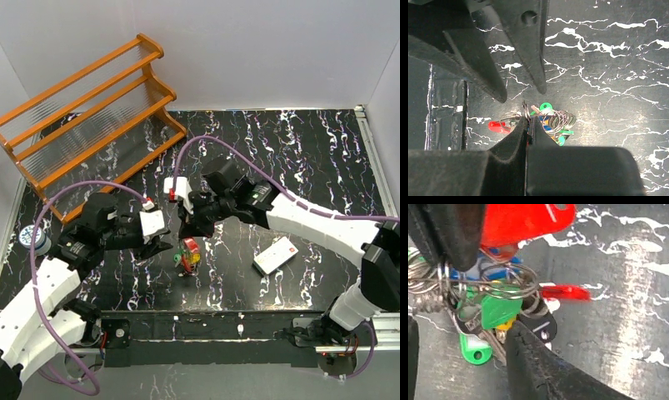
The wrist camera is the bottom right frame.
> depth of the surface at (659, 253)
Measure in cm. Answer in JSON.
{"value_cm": 31.3}
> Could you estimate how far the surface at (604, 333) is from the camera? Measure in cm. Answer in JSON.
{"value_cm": 29.9}
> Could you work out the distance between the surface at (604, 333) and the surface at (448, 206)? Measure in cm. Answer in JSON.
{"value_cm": 20.9}
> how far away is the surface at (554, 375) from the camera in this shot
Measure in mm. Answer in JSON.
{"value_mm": 94}
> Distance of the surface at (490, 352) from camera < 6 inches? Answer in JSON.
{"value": false}
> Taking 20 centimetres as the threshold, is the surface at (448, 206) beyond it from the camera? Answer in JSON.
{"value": false}
